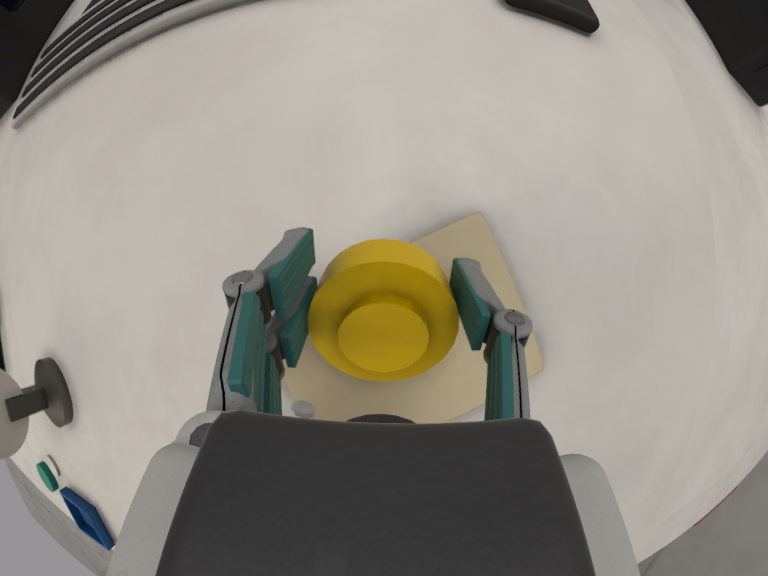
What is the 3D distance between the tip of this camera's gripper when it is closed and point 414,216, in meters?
0.096

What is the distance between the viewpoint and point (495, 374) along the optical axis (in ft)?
0.268

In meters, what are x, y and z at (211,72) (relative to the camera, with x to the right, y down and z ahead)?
(-0.175, -0.218, 0.207)

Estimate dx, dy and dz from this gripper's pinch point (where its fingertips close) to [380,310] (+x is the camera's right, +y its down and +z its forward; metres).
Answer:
(-0.001, 0.009, -0.013)

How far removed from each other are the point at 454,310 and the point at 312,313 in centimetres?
6.3

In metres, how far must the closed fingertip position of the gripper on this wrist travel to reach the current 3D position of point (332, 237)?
0.094

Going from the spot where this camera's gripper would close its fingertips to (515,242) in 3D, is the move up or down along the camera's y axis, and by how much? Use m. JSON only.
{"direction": "up", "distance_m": 0.035}

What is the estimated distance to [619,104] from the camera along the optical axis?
0.687 feet

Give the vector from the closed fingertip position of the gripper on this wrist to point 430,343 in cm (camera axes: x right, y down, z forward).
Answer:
(2.3, 2.7, 0.5)

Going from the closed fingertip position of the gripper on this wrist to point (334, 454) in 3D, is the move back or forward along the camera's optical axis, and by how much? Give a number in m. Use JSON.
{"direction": "back", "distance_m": 0.113}

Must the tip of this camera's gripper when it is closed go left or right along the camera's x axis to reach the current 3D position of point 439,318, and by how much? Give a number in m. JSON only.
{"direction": "right", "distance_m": 0.025}

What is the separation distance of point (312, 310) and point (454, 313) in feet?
0.207

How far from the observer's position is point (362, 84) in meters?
0.208

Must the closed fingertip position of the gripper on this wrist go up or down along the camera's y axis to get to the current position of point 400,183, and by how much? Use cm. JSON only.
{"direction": "up", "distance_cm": 7.7}

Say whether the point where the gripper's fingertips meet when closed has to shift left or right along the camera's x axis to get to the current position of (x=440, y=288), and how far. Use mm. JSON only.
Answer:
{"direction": "right", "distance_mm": 24}

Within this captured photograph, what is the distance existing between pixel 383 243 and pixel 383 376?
6.8 cm

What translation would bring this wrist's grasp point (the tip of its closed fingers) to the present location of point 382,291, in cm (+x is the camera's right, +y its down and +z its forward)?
(0.0, 0.2, -1.0)

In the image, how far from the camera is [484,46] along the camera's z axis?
0.208m

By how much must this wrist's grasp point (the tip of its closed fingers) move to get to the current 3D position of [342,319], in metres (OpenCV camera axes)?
(-0.017, 0.014, -0.007)

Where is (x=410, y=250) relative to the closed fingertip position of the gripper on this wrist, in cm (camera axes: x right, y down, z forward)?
(1.2, -1.6, -0.2)
